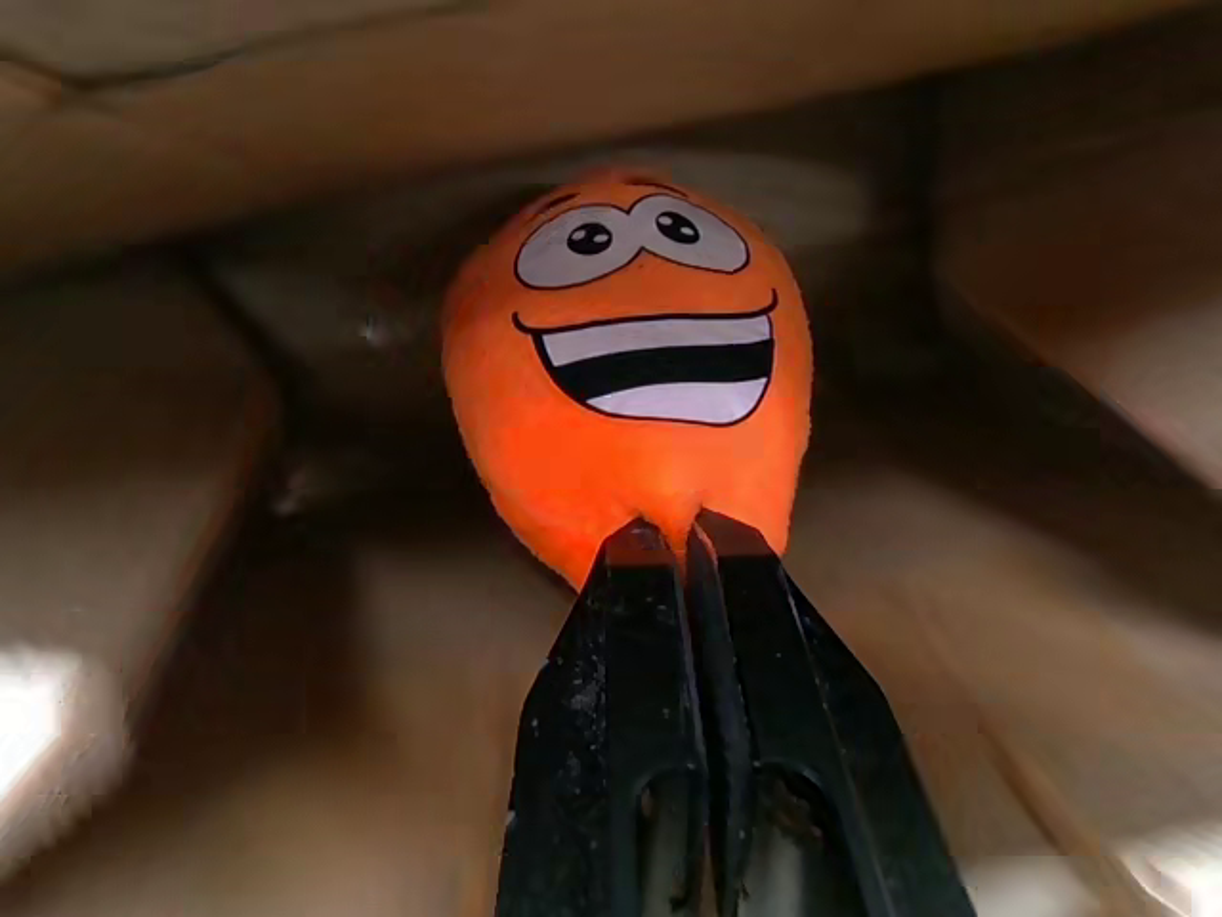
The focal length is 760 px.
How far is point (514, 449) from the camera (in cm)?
11.2
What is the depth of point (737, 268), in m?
0.12
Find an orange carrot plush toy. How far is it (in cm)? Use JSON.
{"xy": [625, 339], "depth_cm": 11.3}
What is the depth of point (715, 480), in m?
0.10
